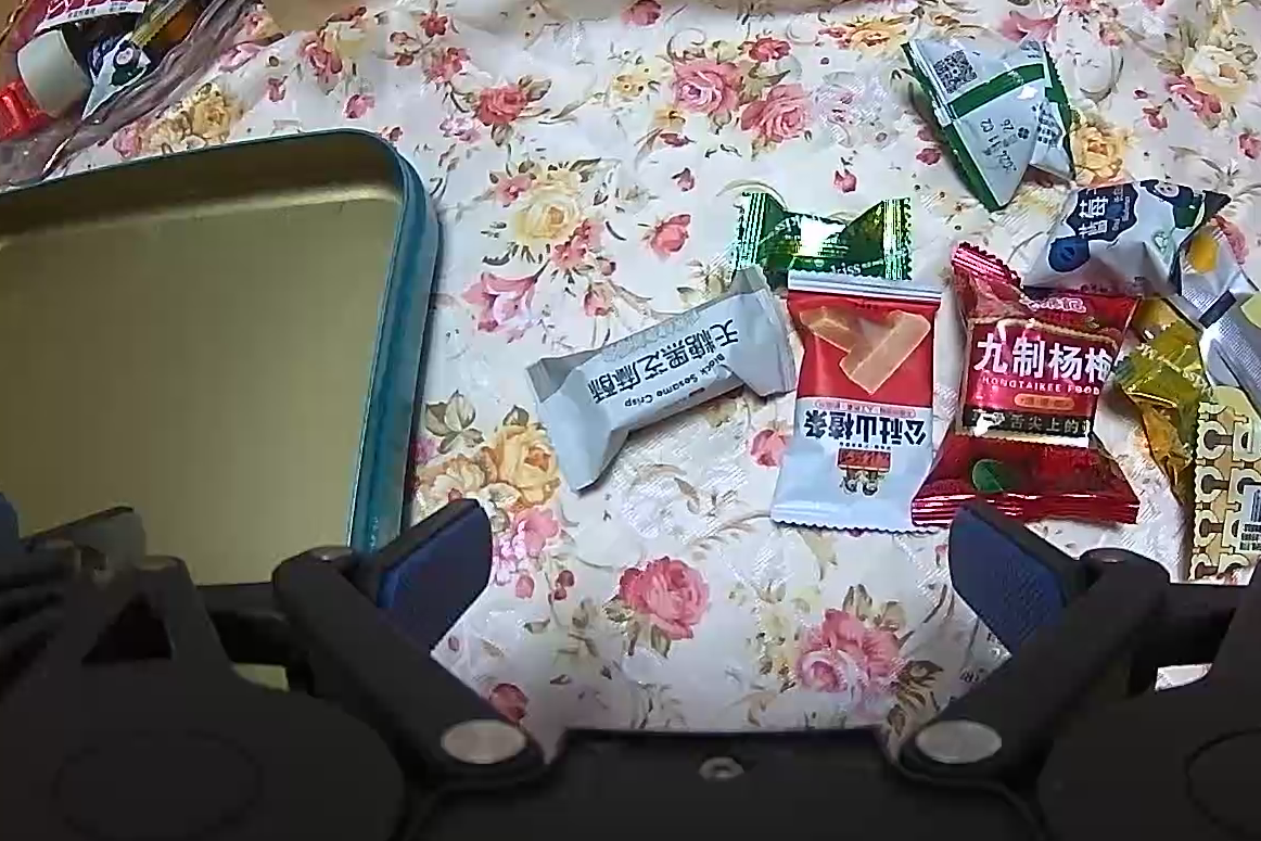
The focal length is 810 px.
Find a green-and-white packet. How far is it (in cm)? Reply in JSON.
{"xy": [995, 117], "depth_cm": 25.6}
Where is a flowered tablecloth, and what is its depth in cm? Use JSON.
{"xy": [664, 112], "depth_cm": 29.7}
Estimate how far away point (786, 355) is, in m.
0.246
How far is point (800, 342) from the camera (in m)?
0.249
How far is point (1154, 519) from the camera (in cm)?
21.8
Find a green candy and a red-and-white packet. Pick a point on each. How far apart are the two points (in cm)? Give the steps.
Green candy: pixel (822, 242), depth ≈ 25.0 cm
Red-and-white packet: pixel (860, 405), depth ≈ 23.2 cm
Offset across the image ≈ 4.9 cm
Depth offset = 25.0 - 23.2 = 1.8 cm
Straight-line distance = √(offset across the image² + depth offset²) = √(4.9² + 1.8²) = 5.2 cm
